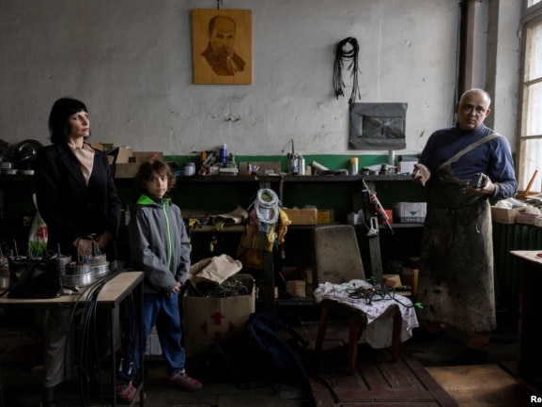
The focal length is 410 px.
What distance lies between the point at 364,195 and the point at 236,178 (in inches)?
52.8

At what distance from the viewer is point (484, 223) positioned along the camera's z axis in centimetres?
318

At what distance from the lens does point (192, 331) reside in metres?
3.22

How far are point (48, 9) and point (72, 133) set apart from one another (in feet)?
7.95

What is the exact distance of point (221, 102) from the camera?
4289 millimetres

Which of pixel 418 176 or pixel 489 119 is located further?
pixel 489 119

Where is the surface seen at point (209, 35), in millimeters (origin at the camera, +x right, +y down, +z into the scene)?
(-632, -1739, 4189)

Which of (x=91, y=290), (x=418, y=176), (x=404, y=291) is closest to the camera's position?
(x=91, y=290)

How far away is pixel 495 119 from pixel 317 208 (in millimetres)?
2047

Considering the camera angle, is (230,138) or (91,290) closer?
(91,290)

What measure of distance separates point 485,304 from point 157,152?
3.31m

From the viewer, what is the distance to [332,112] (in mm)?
4404

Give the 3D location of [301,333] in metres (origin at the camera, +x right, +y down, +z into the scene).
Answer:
(0.29, 1.22, 3.84)

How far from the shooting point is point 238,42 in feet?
13.9

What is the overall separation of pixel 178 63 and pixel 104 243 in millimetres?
2354

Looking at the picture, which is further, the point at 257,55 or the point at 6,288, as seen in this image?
the point at 257,55

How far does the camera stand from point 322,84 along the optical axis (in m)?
4.37

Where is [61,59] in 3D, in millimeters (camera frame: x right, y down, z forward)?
(-2162, -1484, 4144)

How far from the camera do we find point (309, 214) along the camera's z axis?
4001 millimetres

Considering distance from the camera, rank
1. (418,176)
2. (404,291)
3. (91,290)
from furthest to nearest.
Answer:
(404,291) → (418,176) → (91,290)

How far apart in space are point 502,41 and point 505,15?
26 cm

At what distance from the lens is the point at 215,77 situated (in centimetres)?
423

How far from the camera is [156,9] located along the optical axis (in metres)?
4.17
